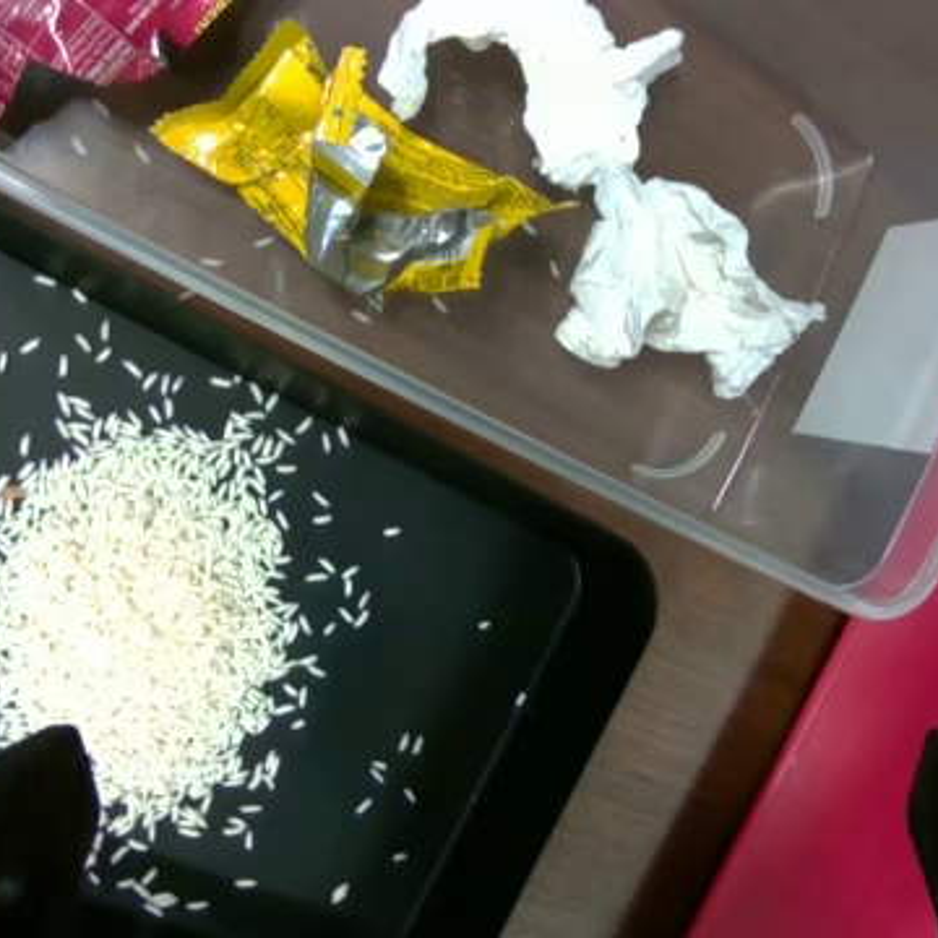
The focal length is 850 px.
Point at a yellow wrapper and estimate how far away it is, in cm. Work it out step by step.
Location: (389, 207)
Edges: (238, 79), (481, 271)
Size in pixels = √((481 - 238)² + (271 - 79)²) = 310 px
True size ≈ 9.0 cm
Depth = focal length · true size / size in pixels = 850 · 9.0 / 310 = 24.7 cm
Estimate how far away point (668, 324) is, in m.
0.280
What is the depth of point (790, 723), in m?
0.332
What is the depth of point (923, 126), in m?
0.287
